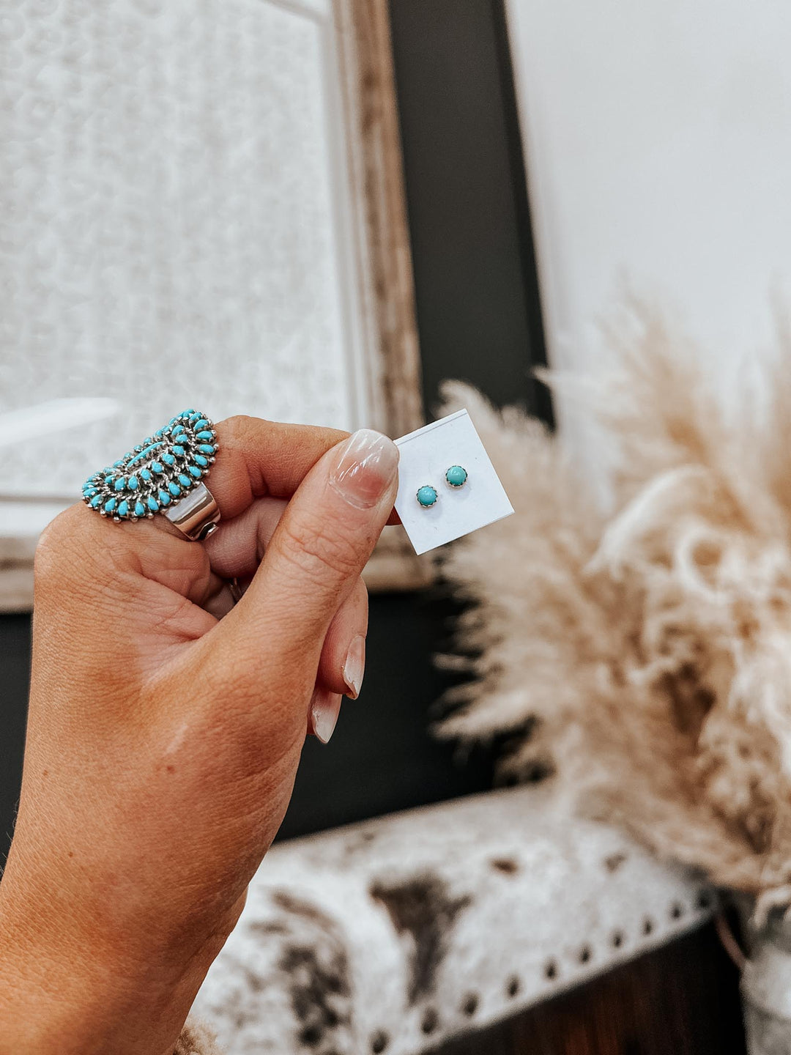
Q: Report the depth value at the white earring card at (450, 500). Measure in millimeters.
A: Approx. 216 mm.
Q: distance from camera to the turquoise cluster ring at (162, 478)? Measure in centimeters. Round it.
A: Approx. 21 cm.
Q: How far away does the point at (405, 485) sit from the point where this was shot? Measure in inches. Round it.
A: Approx. 9 in.
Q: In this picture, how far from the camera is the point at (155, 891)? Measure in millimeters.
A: Approx. 187 mm.
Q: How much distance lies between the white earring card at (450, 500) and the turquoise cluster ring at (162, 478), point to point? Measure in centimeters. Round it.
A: Approx. 6 cm.
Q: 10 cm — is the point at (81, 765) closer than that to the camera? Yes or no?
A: No.
